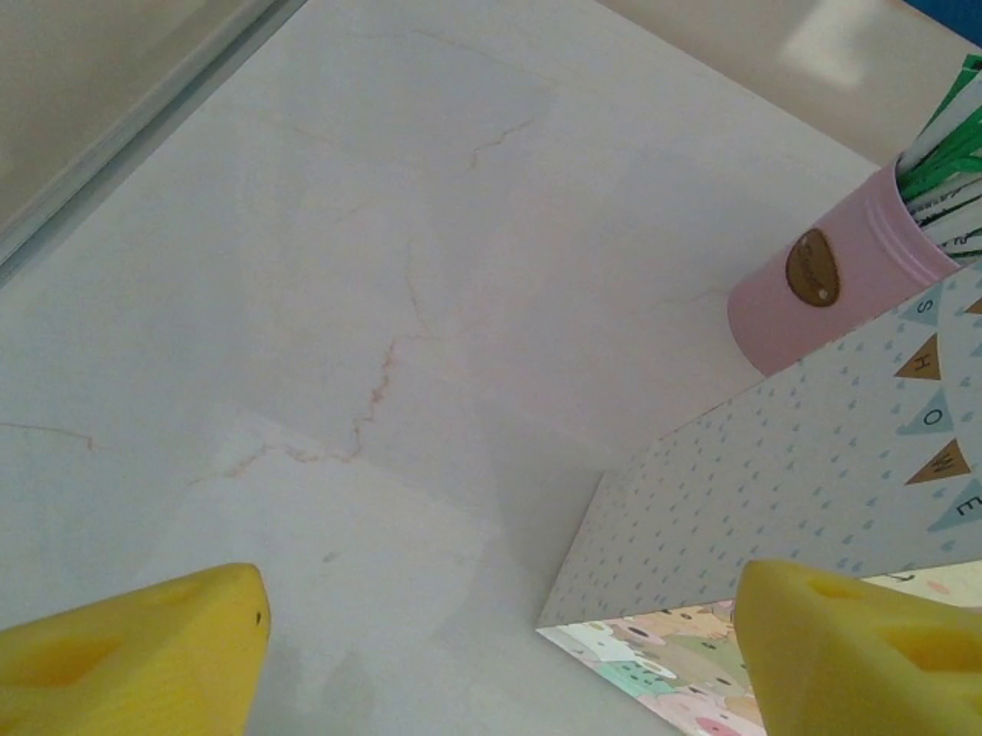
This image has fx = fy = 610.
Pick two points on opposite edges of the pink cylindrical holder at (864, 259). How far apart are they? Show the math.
Real size ≈ 14.9 cm
Edge pixels: (735, 337), (914, 222)
Apparent size = sqrt((914 - 735)^2 + (337 - 222)^2) = 213 px
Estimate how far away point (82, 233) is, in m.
0.348
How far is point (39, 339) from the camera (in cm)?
31.6
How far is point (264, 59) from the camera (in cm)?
44.7
